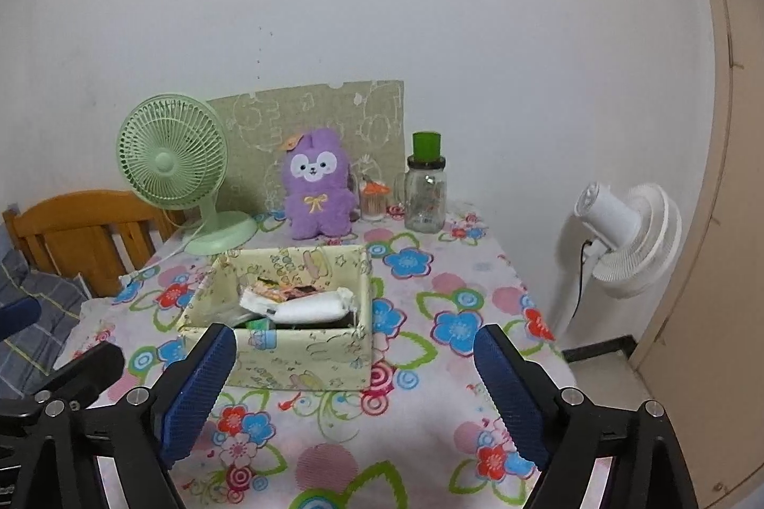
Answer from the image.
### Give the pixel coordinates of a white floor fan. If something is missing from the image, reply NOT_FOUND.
(622,236)

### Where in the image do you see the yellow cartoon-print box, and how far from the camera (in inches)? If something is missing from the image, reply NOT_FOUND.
(304,366), 12.0 inches

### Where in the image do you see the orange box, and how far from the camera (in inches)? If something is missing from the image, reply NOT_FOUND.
NOT_FOUND

